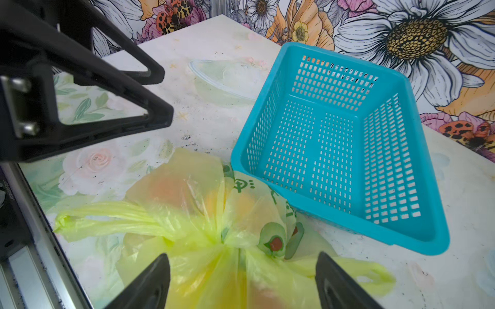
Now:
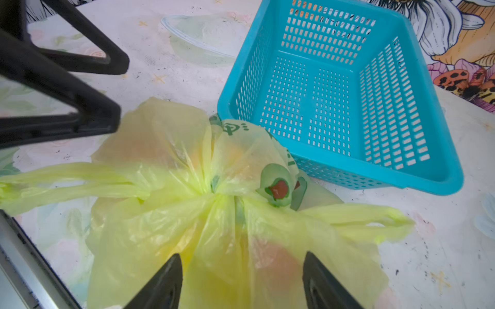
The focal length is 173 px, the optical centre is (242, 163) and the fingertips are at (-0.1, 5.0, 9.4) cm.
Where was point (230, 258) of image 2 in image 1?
[232, 299]
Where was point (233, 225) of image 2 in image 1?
[236, 271]
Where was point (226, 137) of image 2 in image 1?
[236, 194]
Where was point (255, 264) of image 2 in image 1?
[249, 306]
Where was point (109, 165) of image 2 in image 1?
[143, 207]
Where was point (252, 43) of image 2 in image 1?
[266, 95]
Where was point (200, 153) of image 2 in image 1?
[214, 204]
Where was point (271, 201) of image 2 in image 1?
[268, 253]
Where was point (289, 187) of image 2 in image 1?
[284, 242]
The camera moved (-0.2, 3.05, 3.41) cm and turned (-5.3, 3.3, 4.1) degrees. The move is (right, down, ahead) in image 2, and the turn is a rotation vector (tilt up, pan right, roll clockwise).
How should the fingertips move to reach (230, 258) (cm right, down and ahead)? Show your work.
Same point in image 1: (232, 299)
Lens distortion: small, but non-square pixels can throw off triangulation
Depth by eye ~ 9.7 cm
Right of the camera ~ -0.7 cm
Down from the camera ~ 5.0 cm
From the fingertips = (right, down, depth) - fingertips = (-0.7, 5.0, 9.7) - (-0.1, 5.0, 9.4) = (-0.6, 0.0, 0.3) cm
If I closed now, would that point be between the fingertips? yes
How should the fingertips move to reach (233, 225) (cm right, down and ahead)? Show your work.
Same point in image 1: (236, 271)
Lens distortion: small, but non-square pixels can throw off triangulation
Depth by eye ~ 10.2 cm
Right of the camera ~ -0.5 cm
Down from the camera ~ 3.4 cm
From the fingertips = (right, down, depth) - fingertips = (-0.5, 3.4, 10.2) - (-0.1, 5.0, 9.4) = (-0.4, -1.6, 0.8) cm
If I closed now, would that point be between the fingertips? maybe
